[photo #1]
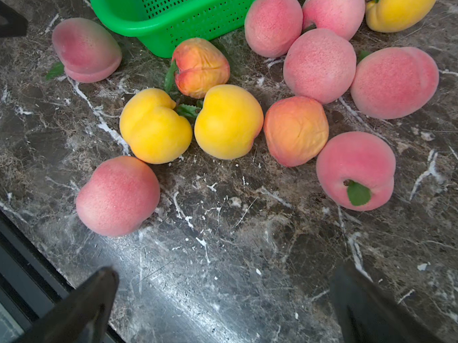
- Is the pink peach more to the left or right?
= right
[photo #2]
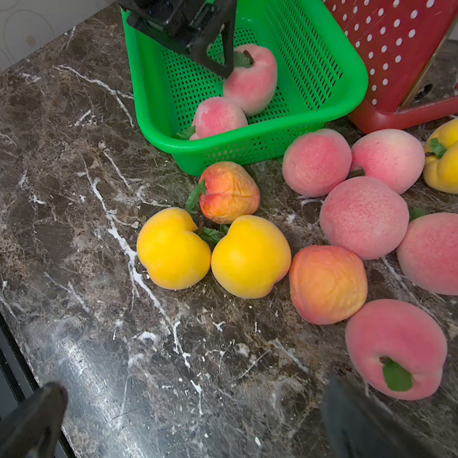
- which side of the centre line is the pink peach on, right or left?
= right
